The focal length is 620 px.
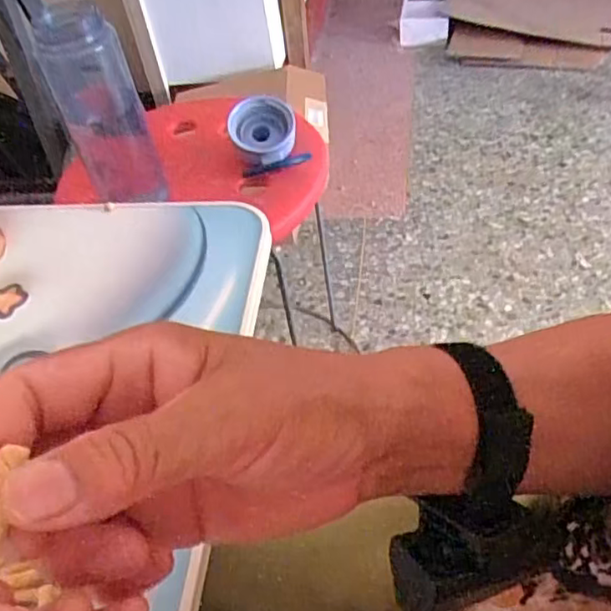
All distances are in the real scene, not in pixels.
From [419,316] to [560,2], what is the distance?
83.3cm

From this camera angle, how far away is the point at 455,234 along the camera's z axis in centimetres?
112.5

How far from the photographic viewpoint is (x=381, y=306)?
1.057 m

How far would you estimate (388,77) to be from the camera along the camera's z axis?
1.324 m

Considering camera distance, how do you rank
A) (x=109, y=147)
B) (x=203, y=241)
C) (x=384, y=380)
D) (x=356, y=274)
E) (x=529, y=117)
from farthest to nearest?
(x=529, y=117), (x=356, y=274), (x=109, y=147), (x=203, y=241), (x=384, y=380)

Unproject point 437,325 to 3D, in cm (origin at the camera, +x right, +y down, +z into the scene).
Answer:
(21.8, 3.3, 102.5)

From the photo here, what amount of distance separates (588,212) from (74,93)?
92.2cm

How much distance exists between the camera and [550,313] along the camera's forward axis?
1.017 m

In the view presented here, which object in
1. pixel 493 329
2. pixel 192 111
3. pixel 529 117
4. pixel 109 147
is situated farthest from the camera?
pixel 529 117

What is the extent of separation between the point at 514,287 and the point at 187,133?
1.981ft

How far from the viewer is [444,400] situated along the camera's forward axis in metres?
0.235

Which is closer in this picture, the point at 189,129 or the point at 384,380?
the point at 384,380

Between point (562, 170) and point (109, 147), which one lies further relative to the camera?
point (562, 170)

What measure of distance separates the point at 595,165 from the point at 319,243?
1.799 ft

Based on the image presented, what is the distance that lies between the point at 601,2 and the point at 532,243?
67.7 cm

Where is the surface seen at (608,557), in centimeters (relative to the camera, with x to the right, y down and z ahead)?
(14.7, 12.2, 30.0)

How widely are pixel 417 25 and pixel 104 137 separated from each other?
0.935m

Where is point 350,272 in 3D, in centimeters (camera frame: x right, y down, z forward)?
(8.1, -6.0, 111.5)

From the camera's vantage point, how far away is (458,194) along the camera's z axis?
3.878 feet

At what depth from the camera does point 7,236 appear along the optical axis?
513 mm

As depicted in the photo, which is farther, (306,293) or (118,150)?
(306,293)

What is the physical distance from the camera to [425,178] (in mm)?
1210

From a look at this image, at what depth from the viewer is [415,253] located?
3.654 feet
